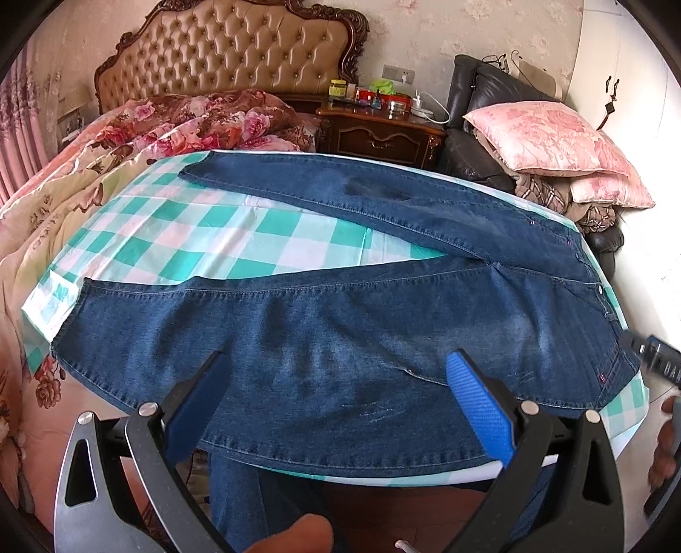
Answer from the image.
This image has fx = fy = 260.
What's the range from the camera to point (x=453, y=129) in millimetres?
=> Around 1027 millimeters.
Is point (x=140, y=130) nearer to the point the photo was taken from than point (x=258, y=160)? Return a boolean.
=> False
So which is further, point (x=294, y=250) or point (x=441, y=138)?
=> Point (x=441, y=138).
Point (x=294, y=250) is how far from point (x=453, y=129) in millimetres?
=> Somewhere around 1136 millimeters.
Compared with point (x=428, y=450), is point (x=228, y=287) closer to the camera? Return a boolean.
=> False
